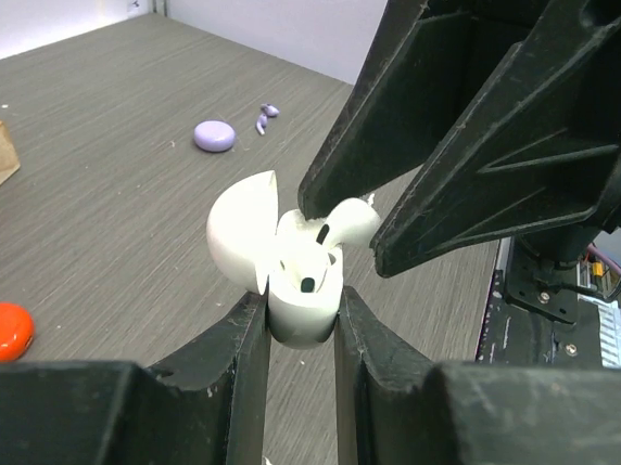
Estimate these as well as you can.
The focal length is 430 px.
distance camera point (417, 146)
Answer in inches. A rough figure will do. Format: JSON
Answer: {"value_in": 6}
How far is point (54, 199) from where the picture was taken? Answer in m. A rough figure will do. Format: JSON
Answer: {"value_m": 0.41}
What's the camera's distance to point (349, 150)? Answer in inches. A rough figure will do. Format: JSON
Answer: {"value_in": 5}
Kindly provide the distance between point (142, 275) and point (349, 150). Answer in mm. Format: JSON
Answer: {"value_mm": 288}
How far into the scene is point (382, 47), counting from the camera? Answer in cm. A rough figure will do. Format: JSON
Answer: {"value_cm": 13}
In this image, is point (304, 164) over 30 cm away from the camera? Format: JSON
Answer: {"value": true}
